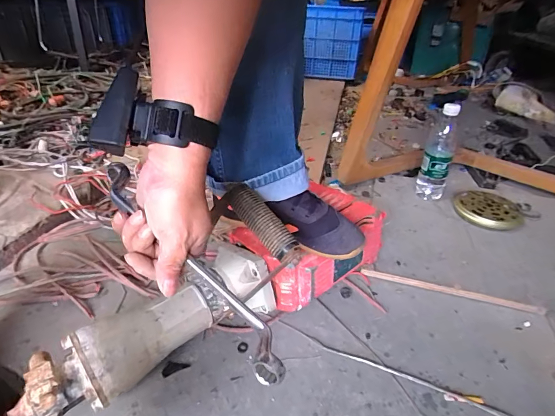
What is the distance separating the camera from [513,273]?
26.69 inches

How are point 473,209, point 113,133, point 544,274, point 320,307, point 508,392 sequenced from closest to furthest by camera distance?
point 113,133 → point 508,392 → point 320,307 → point 544,274 → point 473,209

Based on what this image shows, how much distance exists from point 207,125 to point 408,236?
592 millimetres

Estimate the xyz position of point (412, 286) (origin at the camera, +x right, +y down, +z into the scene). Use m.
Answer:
(0.248, 0.144, 0.647)

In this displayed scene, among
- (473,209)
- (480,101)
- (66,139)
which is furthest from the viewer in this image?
(480,101)

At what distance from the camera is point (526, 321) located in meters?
0.585

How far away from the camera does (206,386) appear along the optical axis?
0.471m

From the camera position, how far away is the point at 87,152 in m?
1.152

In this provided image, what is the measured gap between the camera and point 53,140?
1140mm

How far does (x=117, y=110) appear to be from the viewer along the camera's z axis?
292mm

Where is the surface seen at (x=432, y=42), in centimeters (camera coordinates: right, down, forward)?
(104.7, -111.8, 237.7)

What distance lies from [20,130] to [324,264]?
123.3 centimetres

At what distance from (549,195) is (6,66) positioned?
2718mm

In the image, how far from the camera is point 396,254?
69.9 centimetres

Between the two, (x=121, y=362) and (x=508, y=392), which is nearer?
(x=121, y=362)

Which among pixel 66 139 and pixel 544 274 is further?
pixel 66 139

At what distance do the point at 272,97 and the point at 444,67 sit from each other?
2.252 metres

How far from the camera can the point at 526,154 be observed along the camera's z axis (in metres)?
1.340

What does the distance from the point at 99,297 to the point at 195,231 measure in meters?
0.406

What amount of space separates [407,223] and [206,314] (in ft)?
1.692

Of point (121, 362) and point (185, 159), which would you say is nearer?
point (185, 159)

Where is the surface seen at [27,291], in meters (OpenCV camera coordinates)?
(-0.429, 0.143, 0.604)

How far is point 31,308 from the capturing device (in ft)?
1.868
